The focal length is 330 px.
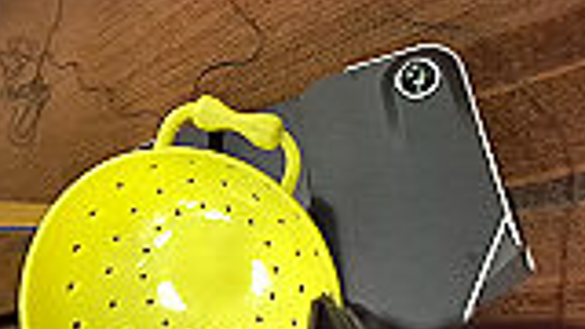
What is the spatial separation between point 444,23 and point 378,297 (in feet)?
1.727

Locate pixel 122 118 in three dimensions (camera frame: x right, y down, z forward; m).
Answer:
(-0.550, -0.148, 1.060)

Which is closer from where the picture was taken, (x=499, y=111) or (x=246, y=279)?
(x=246, y=279)

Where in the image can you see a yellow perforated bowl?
(173, 261)

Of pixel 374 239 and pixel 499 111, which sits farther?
pixel 499 111

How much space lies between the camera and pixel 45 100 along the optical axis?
1.243 metres

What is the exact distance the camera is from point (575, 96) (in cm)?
53.2

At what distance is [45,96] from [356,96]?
1.299m

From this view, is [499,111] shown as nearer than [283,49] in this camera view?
Yes

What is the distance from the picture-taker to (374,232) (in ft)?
1.381

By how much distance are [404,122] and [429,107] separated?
0.118 ft

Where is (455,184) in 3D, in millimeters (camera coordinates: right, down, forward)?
(193, 24, 395)

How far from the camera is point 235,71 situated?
87.8 centimetres

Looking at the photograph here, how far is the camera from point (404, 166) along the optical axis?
42.6 cm

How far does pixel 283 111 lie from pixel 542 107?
435mm

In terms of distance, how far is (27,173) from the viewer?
1.244 meters

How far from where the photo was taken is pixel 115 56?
108.3 centimetres

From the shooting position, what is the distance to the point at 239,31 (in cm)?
87.7
